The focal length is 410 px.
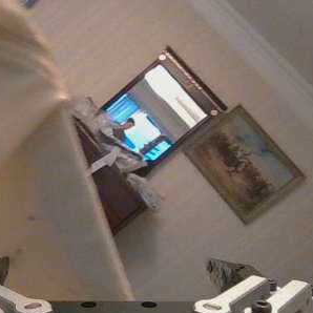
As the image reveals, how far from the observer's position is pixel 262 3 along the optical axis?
331.8 centimetres

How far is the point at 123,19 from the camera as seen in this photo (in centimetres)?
378.9

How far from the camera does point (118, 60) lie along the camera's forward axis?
12.289 feet

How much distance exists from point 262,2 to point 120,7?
4.096ft

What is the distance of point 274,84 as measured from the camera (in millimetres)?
3698

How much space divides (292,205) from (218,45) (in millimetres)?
1496

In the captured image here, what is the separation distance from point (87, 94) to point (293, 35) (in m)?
1.72

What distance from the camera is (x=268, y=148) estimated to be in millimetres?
3628

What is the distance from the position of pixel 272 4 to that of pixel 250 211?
161.7 cm

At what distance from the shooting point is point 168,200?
3602 mm

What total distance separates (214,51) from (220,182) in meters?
1.14

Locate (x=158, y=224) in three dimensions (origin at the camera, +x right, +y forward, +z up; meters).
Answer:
(0.005, 3.583, -0.587)

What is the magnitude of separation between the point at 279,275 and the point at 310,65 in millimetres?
1678

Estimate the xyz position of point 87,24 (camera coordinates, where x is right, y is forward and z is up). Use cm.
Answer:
(-64.1, 379.0, 122.0)

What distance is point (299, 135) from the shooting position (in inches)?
143.42

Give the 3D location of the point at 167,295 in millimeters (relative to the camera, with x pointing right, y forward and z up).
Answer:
(84, 3399, -1147)

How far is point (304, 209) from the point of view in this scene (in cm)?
357.5

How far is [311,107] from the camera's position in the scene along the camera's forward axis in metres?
3.67
